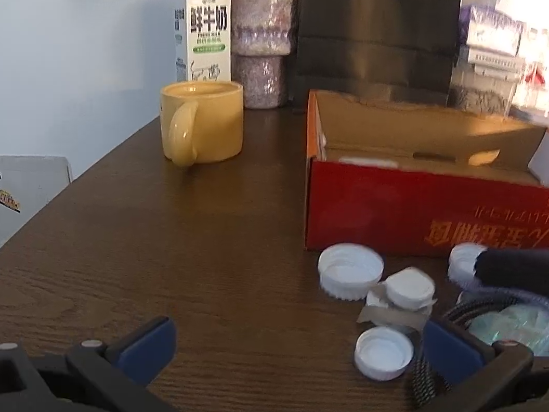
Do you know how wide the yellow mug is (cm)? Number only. 9.2
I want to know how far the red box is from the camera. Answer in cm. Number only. 24.7
